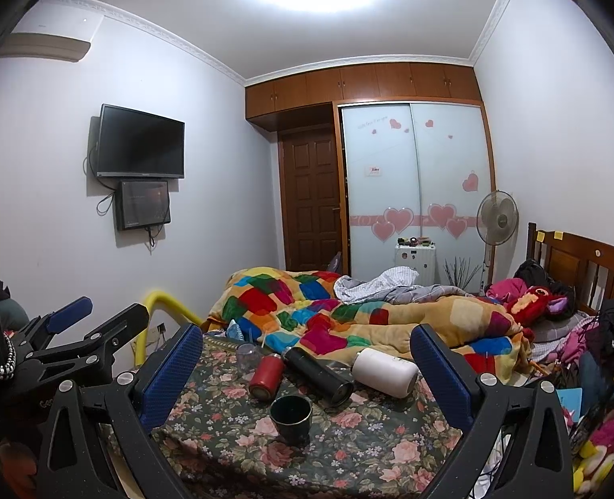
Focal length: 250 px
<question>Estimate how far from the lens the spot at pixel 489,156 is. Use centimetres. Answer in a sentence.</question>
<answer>From the viewpoint of this photo, the spot at pixel 489,156 is 179.0 centimetres away.</answer>
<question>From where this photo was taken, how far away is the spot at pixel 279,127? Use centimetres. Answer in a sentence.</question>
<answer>Seen from the camera, the spot at pixel 279,127 lies at a depth of 287.6 centimetres.</answer>
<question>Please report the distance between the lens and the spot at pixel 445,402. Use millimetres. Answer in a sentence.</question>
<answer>From the lens, the spot at pixel 445,402 is about 78 millimetres away.</answer>
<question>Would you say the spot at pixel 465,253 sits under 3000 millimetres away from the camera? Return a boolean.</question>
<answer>true</answer>
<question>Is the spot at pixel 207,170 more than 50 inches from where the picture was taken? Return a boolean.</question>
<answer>true</answer>
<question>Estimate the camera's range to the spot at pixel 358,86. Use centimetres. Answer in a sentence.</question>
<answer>The spot at pixel 358,86 appears at a camera distance of 205.9 centimetres.</answer>
